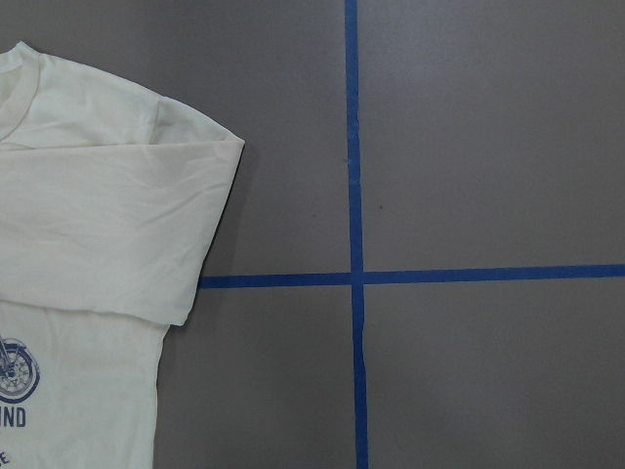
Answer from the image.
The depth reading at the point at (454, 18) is 35.7 centimetres.
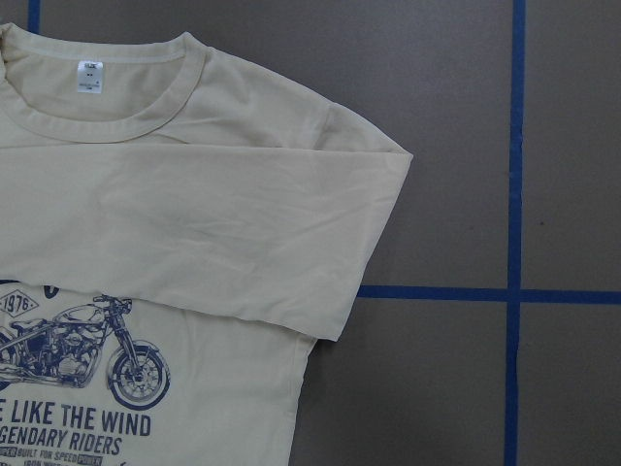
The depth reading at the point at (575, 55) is 35.5 centimetres.
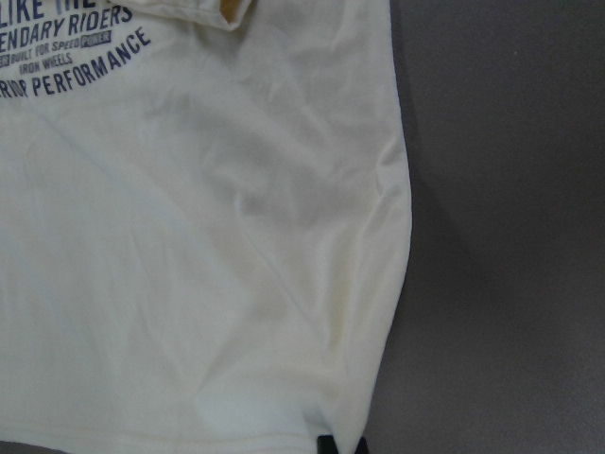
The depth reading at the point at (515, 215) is 19.7 centimetres.
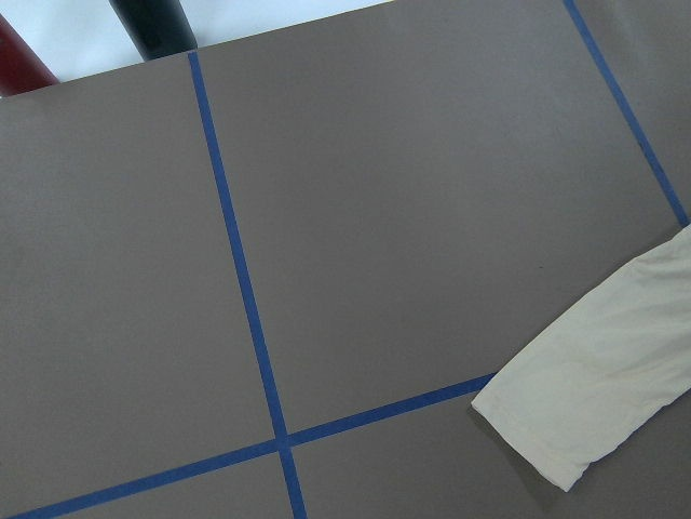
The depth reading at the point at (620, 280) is 43.9 centimetres.
